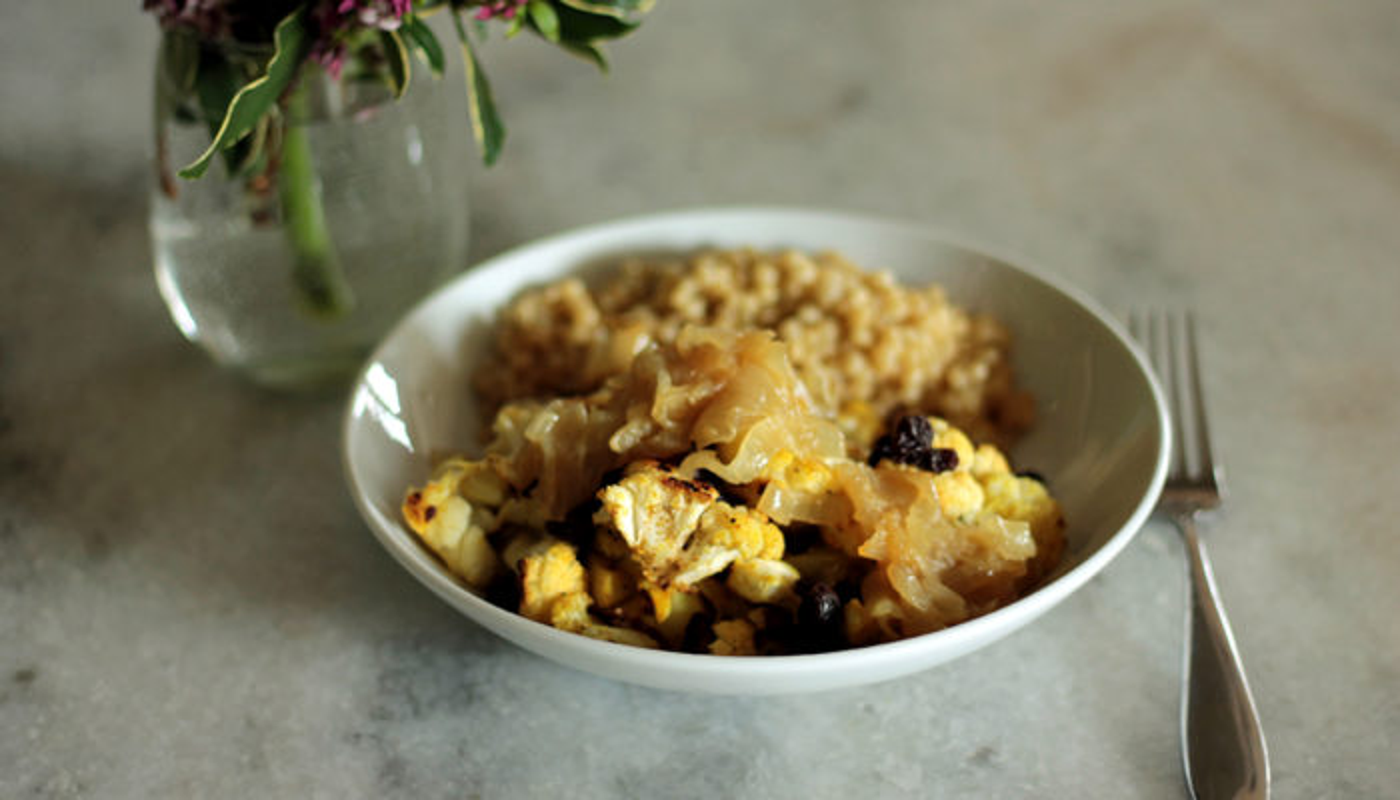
The estimated length of the food in bowl seen at (745, 461) is 0.166 meters.
The estimated length of the bowl rim is 0.195 meters.
The estimated length of the white ceramic bowl seen at (1053, 365) is 0.238 meters.
The distance between the camera and the bowl rim comes out to 0.448 meters.
The true width of the roasted cauliflower floret seen at (683, 531) is 0.045 meters.
Seen from the camera, the white ceramic bowl seen at (1053, 365) lies at a depth of 0.581 meters.
The real width of the clear glass jar is roughly 0.106 meters.
